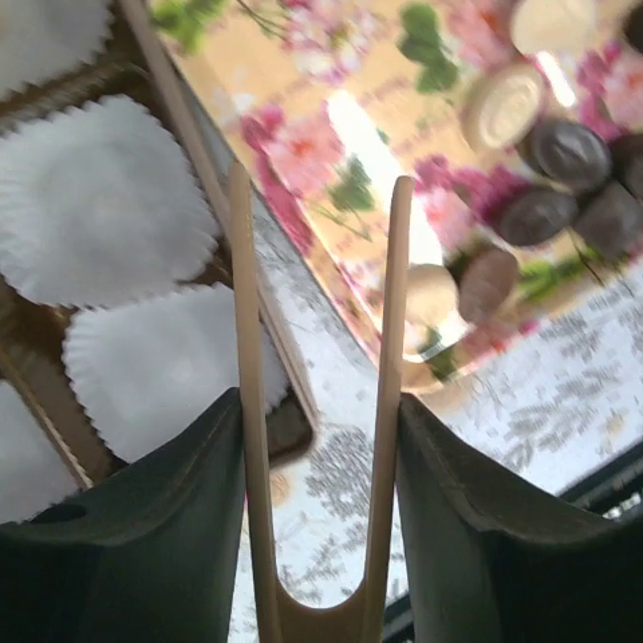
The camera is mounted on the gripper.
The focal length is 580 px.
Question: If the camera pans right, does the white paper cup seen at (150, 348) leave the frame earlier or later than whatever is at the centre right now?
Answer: Earlier.

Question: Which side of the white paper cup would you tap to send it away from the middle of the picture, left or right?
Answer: Right.

